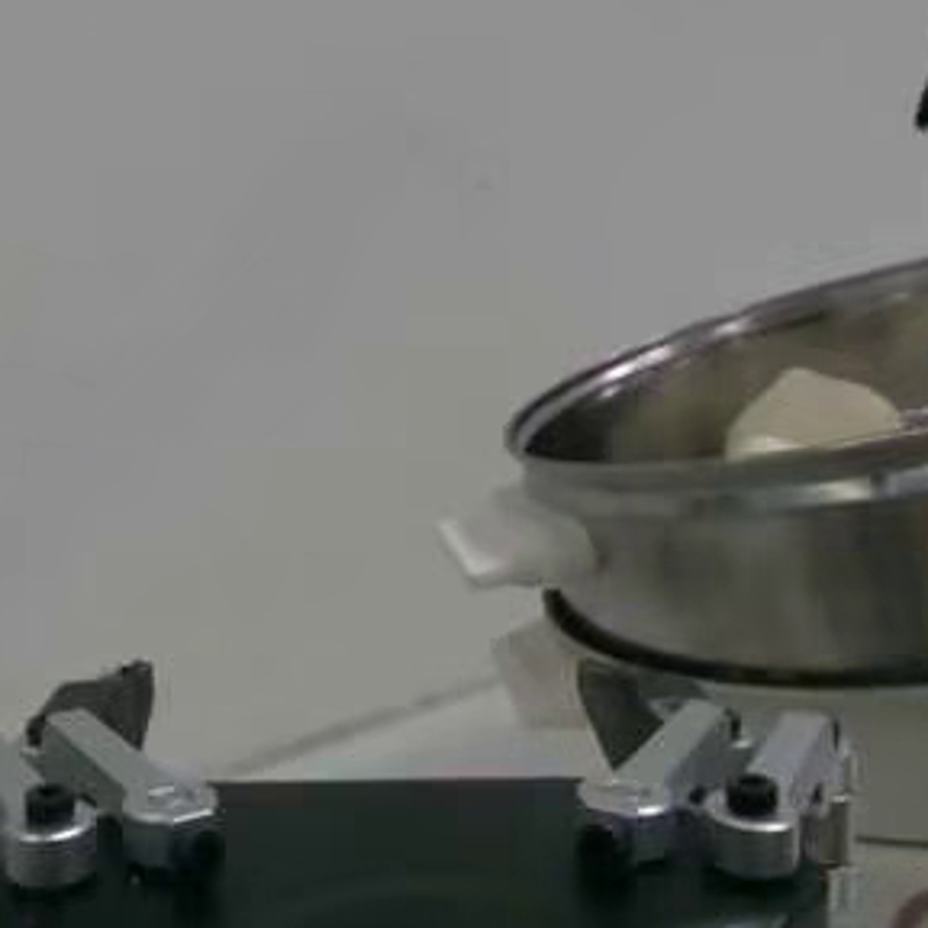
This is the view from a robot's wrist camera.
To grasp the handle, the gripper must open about 1.7 inches.
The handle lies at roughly 15.2 inches from the camera.
